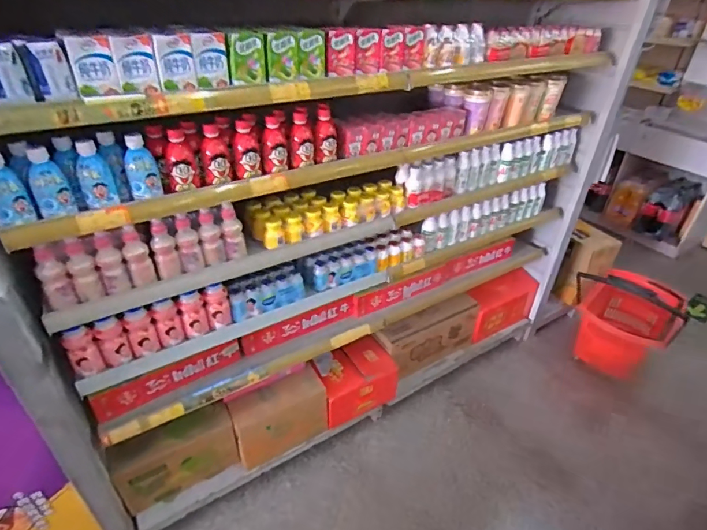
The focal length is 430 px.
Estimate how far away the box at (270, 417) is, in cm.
141.1
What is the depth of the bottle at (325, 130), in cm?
102.6
